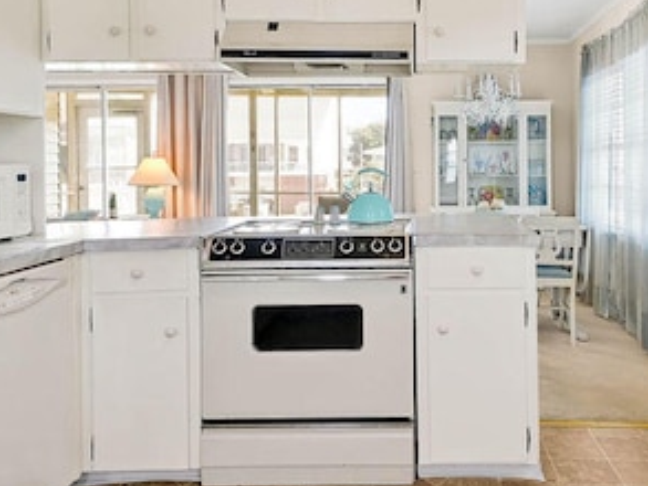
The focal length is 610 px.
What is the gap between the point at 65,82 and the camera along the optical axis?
6.46 m

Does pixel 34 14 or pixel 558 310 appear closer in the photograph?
pixel 34 14

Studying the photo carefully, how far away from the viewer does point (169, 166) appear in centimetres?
607

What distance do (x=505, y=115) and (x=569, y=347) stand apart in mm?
2349

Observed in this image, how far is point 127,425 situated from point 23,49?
5.17 ft

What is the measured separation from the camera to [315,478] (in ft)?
8.45

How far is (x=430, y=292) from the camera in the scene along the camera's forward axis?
241 centimetres

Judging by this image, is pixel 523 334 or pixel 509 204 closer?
pixel 523 334

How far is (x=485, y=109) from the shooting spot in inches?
215

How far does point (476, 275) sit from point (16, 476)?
5.57 feet

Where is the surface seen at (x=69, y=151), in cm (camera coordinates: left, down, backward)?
(253, -99, -674)

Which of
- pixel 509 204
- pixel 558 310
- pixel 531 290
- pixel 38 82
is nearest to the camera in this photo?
pixel 531 290

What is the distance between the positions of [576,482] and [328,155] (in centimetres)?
446

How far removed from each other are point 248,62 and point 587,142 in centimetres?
375

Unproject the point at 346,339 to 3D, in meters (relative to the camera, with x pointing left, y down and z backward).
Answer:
(-0.11, 0.37, -2.52)

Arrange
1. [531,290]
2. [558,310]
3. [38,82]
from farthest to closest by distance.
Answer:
[558,310], [38,82], [531,290]

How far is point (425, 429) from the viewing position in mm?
2494

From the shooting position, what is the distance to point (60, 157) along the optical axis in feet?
21.9

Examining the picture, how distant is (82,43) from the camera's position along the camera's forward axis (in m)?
2.77

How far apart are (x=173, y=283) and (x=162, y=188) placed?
3.93 metres

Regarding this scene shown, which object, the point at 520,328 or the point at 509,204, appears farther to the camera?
the point at 509,204

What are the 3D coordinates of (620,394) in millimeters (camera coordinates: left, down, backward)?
(-1663, 844, -3279)

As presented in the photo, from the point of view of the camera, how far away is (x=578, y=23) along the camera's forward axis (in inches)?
204
